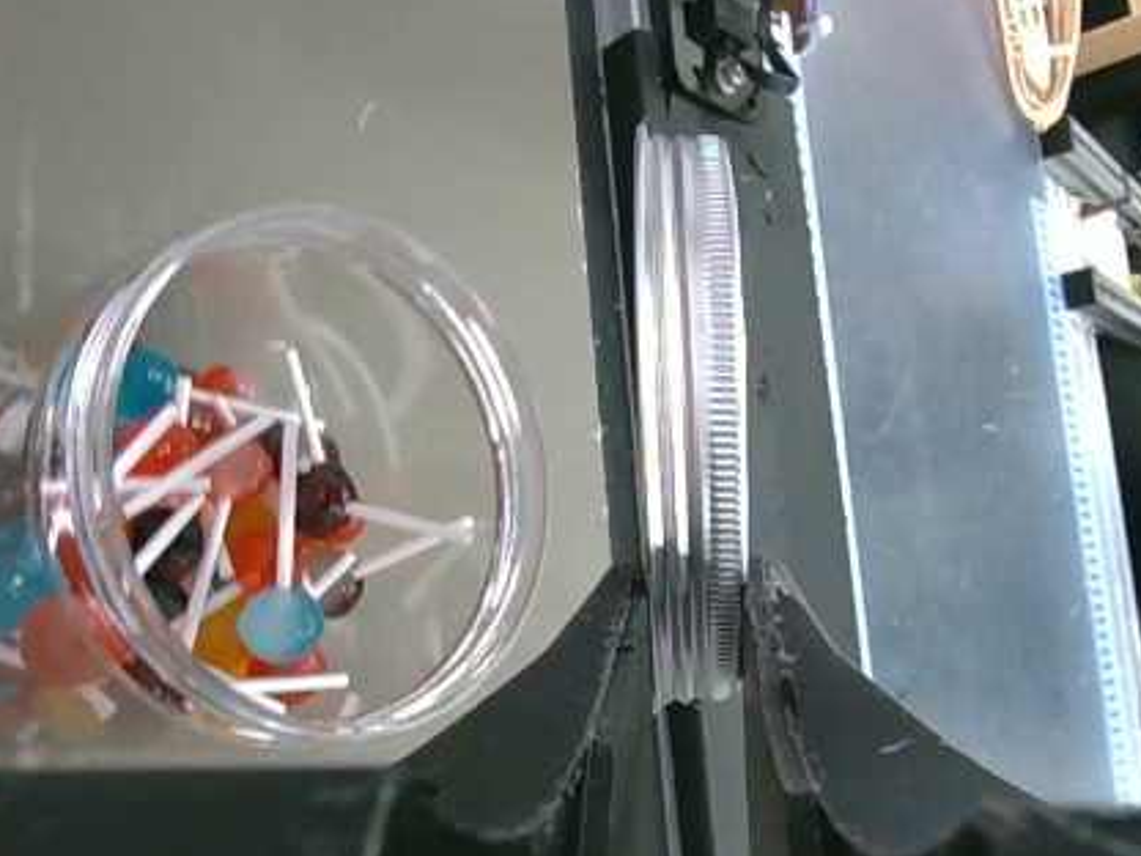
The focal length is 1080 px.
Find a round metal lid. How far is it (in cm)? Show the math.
Location: (689, 251)
Edge pixels: (686, 137), (697, 699)
Apparent span = sqrt((697 - 686)^2 + (699 - 137)^2) = 562 px
Physical span: about 7.1 cm
Depth = focal length * physical span / apparent span = 1080 * 7.1 / 562 = 13.6 cm
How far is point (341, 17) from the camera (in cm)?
30.5
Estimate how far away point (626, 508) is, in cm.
37.3
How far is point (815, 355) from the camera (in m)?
0.489
